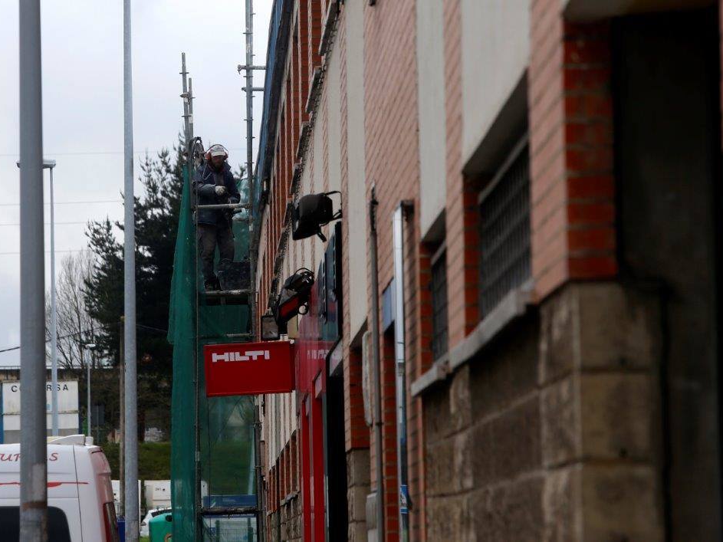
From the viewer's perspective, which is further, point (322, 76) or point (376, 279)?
point (322, 76)

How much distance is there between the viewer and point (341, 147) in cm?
1302

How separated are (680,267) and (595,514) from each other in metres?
0.78

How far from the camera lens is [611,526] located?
14.1 ft

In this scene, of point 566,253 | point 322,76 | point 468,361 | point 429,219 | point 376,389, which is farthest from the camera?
point 322,76

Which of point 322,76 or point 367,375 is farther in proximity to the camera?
point 322,76

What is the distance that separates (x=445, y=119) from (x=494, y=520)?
221 centimetres

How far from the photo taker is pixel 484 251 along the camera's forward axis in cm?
678

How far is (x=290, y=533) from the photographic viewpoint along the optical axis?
22751mm

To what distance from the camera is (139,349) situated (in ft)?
254

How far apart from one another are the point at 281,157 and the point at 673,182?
21.8 m

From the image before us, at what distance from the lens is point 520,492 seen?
208 inches

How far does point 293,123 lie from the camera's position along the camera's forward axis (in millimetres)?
22376

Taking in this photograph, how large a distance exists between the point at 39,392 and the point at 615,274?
20.9ft

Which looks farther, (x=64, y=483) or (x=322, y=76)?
(x=322, y=76)

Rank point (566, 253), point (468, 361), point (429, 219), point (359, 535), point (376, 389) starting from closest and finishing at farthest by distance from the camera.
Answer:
point (566, 253) < point (468, 361) < point (429, 219) < point (376, 389) < point (359, 535)

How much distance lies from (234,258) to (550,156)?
69.3 ft

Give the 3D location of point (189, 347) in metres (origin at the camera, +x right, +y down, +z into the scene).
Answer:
(-2.54, 1.14, 22.60)

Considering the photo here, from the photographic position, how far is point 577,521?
171 inches

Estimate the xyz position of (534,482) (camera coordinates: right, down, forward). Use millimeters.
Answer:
(568, 697, 5023)

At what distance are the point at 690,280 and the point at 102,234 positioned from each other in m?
76.4

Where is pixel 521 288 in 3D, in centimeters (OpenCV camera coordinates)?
(55, 6, 520)

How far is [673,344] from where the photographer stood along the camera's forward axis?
4409 mm
